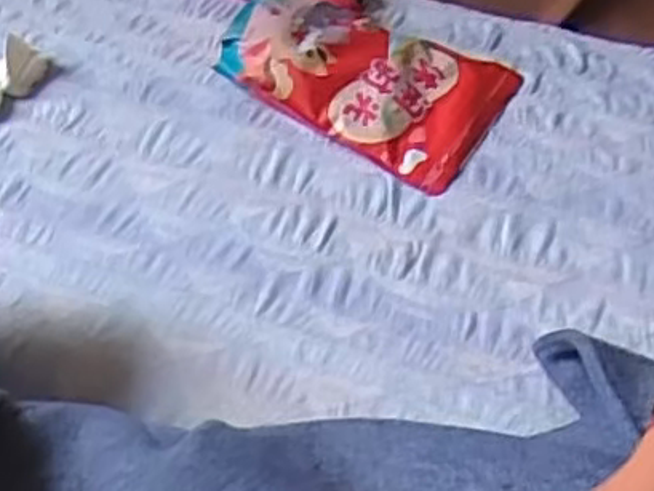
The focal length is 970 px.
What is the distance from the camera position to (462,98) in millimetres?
713

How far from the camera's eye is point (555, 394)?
565 millimetres

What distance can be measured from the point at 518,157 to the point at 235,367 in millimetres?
256

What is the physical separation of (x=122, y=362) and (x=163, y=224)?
0.115m

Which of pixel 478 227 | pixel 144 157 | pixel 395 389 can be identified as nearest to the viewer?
pixel 395 389

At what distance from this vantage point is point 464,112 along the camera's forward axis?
70.8 cm

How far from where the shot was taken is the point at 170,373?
60.6 centimetres

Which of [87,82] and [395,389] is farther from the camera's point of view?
[87,82]

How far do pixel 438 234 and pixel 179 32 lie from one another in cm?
32.4

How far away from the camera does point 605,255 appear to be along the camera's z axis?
62.9cm

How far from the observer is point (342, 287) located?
2.070 feet

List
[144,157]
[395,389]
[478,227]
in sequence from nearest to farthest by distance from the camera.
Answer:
[395,389]
[478,227]
[144,157]

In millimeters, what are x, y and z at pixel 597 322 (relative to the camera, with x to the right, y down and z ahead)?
(167, 47, 594)

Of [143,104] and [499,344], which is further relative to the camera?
[143,104]

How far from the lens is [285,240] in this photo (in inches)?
26.02

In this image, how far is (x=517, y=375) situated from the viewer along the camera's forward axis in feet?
1.894

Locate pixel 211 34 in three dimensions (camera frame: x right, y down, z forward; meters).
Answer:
(-0.099, -0.182, 0.825)

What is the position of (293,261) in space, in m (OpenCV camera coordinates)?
(-0.022, 0.010, 0.649)

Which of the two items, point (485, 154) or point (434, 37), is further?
point (434, 37)

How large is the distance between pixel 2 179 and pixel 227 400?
0.280 meters

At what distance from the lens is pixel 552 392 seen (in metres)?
0.567

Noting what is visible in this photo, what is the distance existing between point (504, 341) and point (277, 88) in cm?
27.1

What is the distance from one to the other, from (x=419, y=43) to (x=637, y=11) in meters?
0.180
